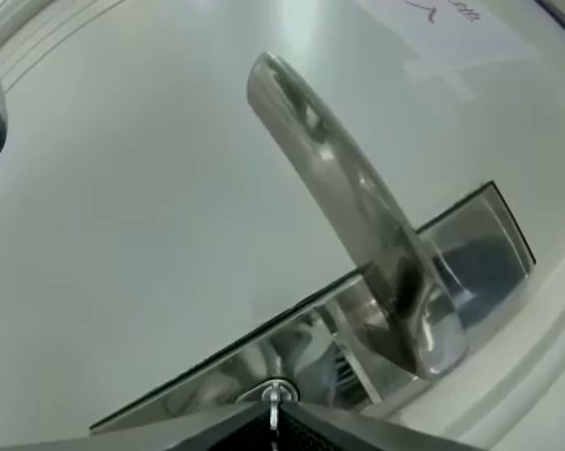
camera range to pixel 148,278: 13.5 centimeters
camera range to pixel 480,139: 16.1 centimeters
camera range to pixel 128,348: 12.2 centimeters
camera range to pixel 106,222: 14.7 centimeters
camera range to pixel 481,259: 12.8 centimeters
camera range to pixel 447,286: 12.4 centimeters
